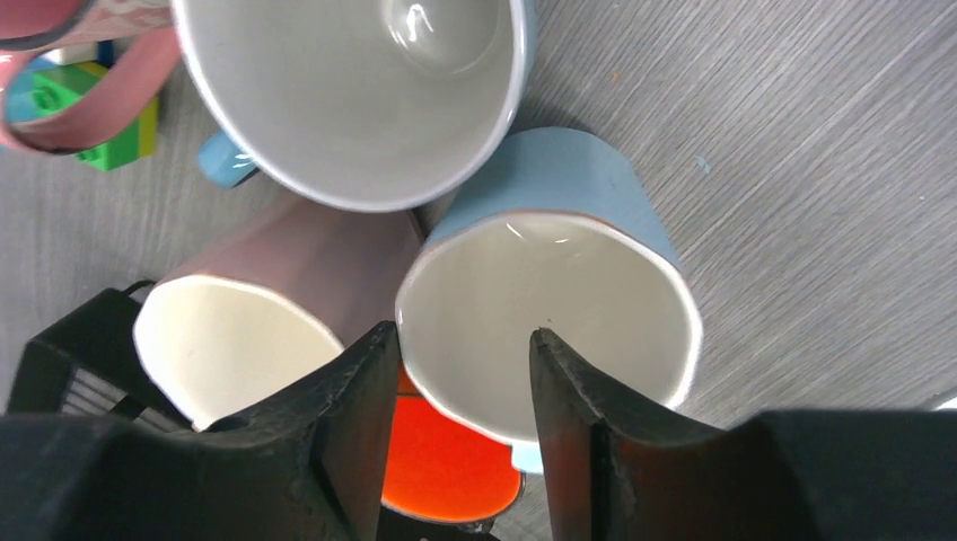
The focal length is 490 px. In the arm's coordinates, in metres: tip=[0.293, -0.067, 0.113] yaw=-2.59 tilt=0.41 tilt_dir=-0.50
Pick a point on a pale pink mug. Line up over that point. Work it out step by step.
Pale pink mug: at (44, 25)
Going straight down, the gripper lands at: (477, 295)
Error right in the picture ≈ -0.089 m
Error up in the picture ≈ 0.086 m
Picture right, in the arm's axes = (cos(yaw), sin(yaw)) = (cos(-2.59), sin(-2.59)) = (-0.852, -0.524)
Picture up, in the arm's axes = (-sin(yaw), cos(yaw)) = (0.524, -0.852)
Move = error right × picture right + error up × picture up = -0.089 × (-0.852, -0.524) + 0.086 × (0.524, -0.852) = (0.121, -0.027) m
Target = tip + move = (0.293, -0.067) + (0.121, -0.027) = (0.414, -0.094) m
Length of the move = √(0.121² + (-0.027)²) = 0.124 m
Already lined up (within 0.02 m)? 0.124 ≥ 0.02, so no
